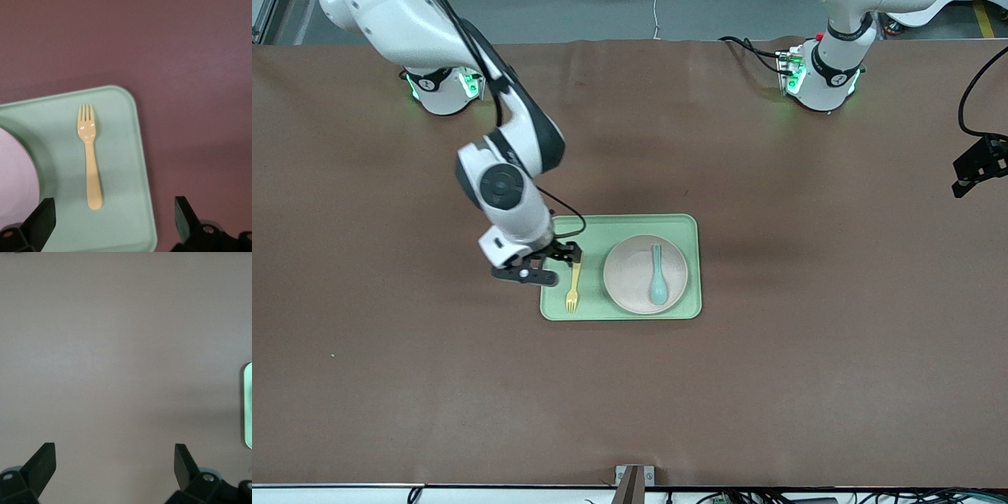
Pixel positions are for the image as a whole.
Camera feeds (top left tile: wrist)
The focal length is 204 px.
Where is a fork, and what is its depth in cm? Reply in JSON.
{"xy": [91, 157], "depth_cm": 28.7}
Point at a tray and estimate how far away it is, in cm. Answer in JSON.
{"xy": [122, 157], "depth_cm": 28.8}
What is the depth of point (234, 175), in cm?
29.2
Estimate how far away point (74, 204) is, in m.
0.301
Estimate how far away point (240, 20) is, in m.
0.261
